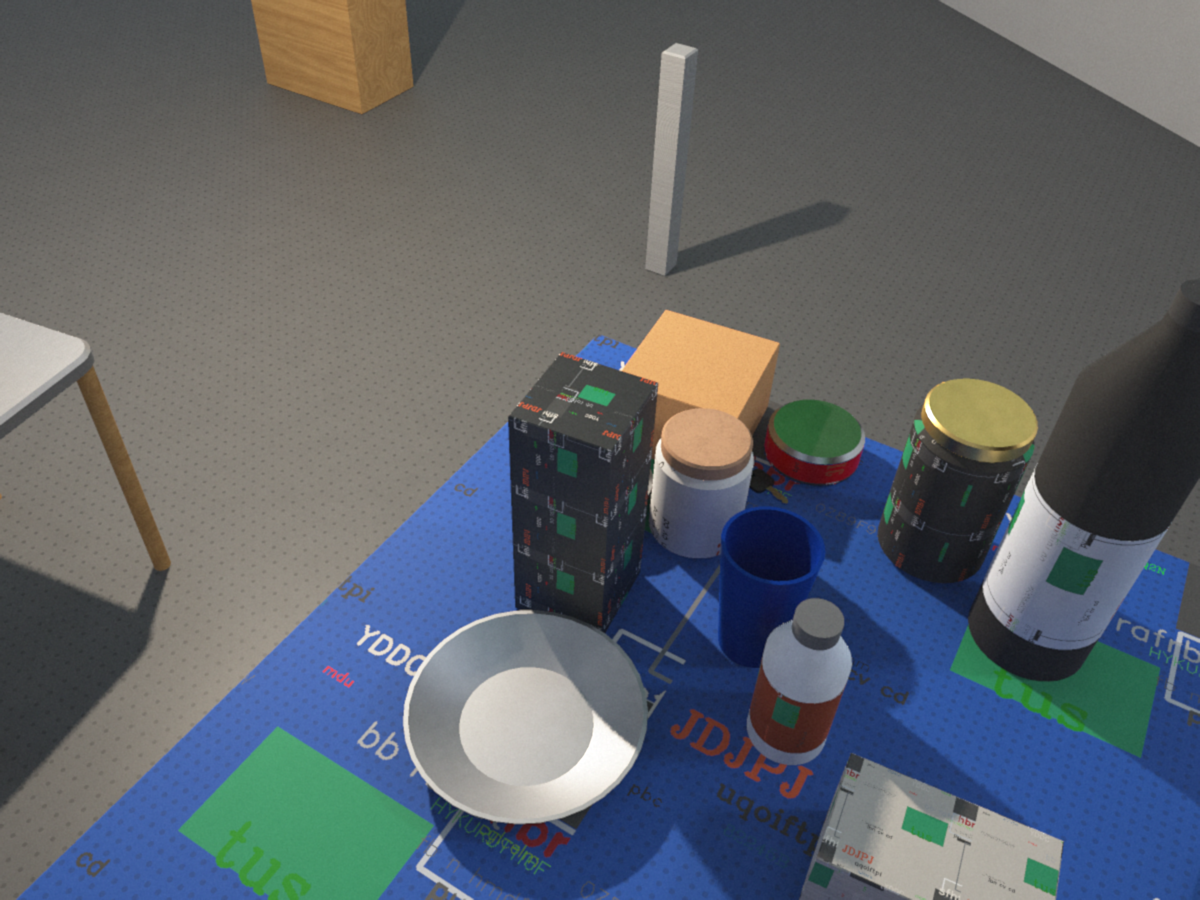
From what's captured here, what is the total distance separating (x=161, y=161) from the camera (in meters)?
2.75

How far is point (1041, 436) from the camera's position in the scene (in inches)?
80.23

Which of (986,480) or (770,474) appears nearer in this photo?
(986,480)

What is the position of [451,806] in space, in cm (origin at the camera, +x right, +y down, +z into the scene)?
(-9.6, 23.2, 64.8)

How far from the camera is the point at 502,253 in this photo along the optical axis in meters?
2.47

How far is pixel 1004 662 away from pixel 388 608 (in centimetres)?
46.3

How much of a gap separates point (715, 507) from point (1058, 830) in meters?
0.31

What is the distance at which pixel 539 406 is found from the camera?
641 mm

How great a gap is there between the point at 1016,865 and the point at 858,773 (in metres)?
0.10

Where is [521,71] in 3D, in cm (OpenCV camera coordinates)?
(-25.8, -124.4, 327.9)

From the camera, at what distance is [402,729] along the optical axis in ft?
2.26

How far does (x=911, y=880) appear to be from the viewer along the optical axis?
549mm

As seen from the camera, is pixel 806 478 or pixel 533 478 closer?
pixel 533 478

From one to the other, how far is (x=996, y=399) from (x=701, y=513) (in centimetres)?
23.3

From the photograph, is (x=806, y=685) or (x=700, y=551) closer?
(x=806, y=685)

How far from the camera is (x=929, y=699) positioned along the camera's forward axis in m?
0.72

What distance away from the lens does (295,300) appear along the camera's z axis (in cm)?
229.5
